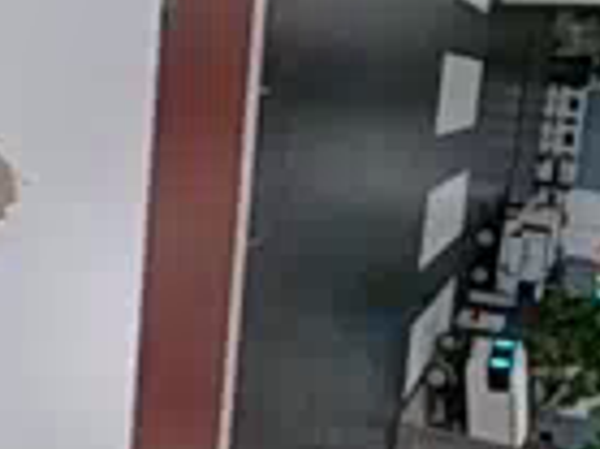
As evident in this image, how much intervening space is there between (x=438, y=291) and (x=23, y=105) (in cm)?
738.3

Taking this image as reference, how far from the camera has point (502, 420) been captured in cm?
699.8

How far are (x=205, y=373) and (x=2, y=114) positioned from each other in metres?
2.945

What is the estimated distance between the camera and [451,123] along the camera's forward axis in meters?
7.216

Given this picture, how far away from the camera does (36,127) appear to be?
1.283 feet

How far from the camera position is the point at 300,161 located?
3.901 m

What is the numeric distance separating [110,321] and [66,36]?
0.506ft

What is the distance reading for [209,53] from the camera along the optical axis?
9.419 feet

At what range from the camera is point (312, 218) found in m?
4.143

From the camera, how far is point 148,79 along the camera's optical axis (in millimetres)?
479

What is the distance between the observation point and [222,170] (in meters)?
3.124

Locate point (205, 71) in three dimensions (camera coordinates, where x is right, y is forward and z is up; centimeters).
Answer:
(-29.8, 286.7, 46.9)

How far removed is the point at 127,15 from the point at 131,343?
176 mm

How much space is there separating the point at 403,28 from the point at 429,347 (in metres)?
3.055

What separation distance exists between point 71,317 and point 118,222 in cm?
5.9

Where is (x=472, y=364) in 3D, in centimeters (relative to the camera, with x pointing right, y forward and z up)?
(125.3, 746.8, -106.5)

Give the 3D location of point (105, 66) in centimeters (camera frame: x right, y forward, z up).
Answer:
(-9.3, 43.9, 7.5)

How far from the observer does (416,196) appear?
6282 mm
